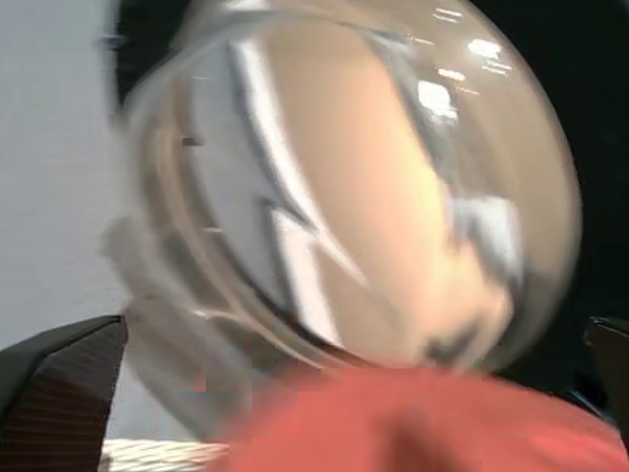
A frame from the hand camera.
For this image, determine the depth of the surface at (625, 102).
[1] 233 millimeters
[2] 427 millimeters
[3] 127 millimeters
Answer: 1
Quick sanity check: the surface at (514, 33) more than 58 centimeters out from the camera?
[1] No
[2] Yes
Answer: 1
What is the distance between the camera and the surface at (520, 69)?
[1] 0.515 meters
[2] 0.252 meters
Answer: 2
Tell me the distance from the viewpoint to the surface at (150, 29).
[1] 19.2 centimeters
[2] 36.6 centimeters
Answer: 2
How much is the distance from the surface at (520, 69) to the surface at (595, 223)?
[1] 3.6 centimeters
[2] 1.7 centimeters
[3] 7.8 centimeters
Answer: 3
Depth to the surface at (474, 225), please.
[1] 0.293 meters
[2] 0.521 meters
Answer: 1
